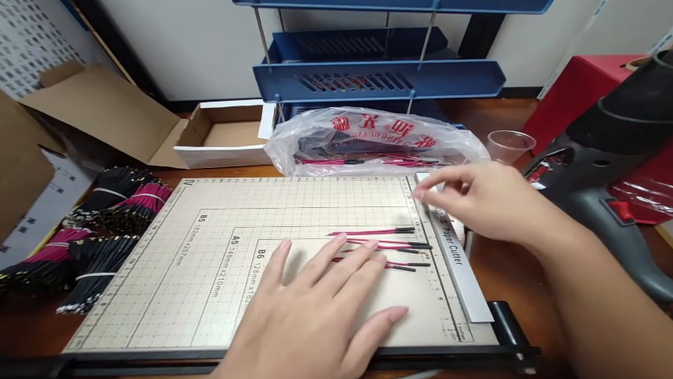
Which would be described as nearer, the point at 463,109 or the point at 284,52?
the point at 284,52

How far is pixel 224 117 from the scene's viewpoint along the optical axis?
1.917 ft

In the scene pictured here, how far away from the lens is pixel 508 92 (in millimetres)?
674

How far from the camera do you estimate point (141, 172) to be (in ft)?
1.241

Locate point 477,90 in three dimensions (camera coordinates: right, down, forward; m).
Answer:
(0.198, -0.180, 0.378)

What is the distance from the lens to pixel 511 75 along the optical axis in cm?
62.8

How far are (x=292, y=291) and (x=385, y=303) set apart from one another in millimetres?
81

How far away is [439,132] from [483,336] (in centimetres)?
31.8

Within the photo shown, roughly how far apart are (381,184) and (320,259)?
0.166 metres

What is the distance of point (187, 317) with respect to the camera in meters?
0.194

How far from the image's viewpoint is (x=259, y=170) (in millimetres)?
431

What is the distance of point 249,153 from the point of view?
1.442ft

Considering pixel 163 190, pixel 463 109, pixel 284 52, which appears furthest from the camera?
pixel 463 109

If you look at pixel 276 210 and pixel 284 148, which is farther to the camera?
pixel 284 148

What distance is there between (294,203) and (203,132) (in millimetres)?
346

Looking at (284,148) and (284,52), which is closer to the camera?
(284,148)

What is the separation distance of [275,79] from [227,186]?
0.195m

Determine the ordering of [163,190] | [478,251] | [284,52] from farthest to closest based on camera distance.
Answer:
[284,52] > [163,190] > [478,251]

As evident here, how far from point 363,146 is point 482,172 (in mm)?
276

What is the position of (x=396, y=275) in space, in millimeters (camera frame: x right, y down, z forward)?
(55, 103, 219)

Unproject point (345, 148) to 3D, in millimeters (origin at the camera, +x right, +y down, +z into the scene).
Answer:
(15, -90, 459)

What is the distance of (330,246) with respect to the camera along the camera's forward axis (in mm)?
216

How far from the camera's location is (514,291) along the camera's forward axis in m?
0.239
